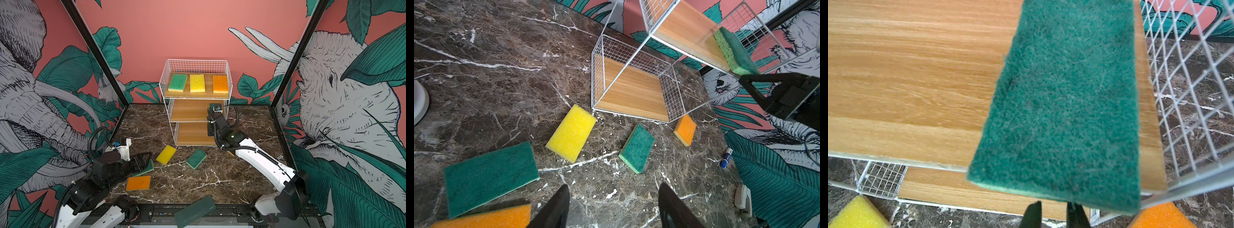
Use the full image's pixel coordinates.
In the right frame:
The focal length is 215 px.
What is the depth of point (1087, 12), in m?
0.13
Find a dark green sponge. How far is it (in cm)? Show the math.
Pixel: (1067, 99)
Edges: (996, 82), (1137, 107)
Apparent span = √((1137 − 996)² + (107 − 82)²) = 143 px
Physical span ≈ 6.8 cm
Depth = focal length × physical span / apparent span = 215 × 6.8 / 143 = 10.2 cm
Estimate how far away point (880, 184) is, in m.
0.35
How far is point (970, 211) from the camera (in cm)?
32.5
